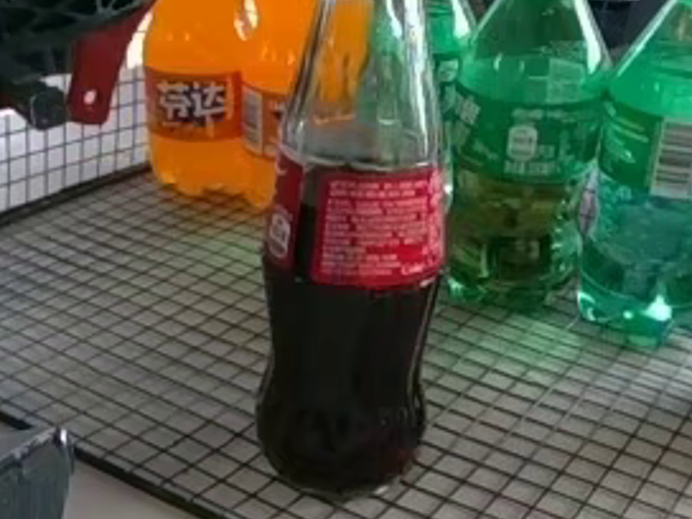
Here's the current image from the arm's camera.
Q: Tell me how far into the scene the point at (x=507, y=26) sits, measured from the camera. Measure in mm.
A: Approx. 401 millimetres.
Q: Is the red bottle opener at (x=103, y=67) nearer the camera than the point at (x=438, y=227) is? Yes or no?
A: No.
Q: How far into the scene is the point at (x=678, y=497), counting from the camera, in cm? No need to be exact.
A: Approx. 33 centimetres.
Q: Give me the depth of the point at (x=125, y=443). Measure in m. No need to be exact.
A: Approx. 0.34 metres.
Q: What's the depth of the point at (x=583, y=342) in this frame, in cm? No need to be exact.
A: Approx. 42 centimetres.
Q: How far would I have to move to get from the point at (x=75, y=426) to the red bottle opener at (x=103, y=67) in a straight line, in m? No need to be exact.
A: Approx. 0.14 metres.
